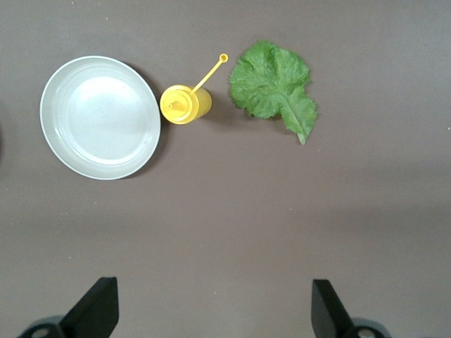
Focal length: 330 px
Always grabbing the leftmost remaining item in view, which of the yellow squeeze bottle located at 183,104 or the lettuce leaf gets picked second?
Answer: the lettuce leaf
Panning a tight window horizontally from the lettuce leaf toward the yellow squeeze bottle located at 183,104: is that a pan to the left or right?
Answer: left
